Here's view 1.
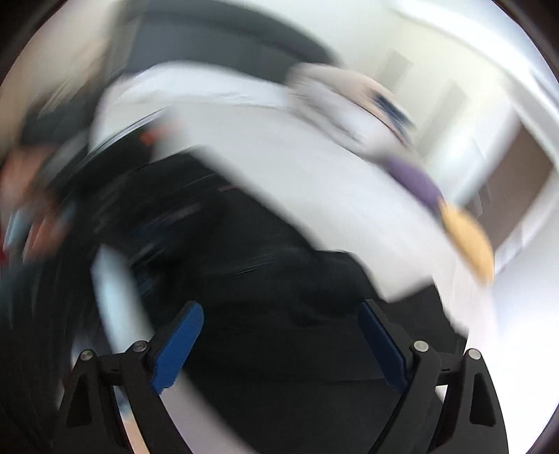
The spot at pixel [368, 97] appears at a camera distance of 849 mm.
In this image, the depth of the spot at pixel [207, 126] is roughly 634 mm.
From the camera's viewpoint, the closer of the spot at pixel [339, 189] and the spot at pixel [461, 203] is the spot at pixel [339, 189].
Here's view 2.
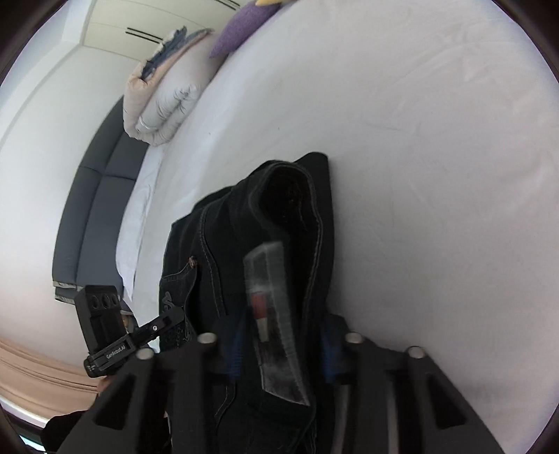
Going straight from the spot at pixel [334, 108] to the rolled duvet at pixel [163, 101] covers 1012 mm.
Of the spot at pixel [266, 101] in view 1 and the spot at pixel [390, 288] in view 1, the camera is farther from the spot at pixel [266, 101] in view 1.
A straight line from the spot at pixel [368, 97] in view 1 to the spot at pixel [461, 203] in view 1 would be 2294 mm long.
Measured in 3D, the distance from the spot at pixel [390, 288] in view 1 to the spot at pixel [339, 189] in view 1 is 346 mm.
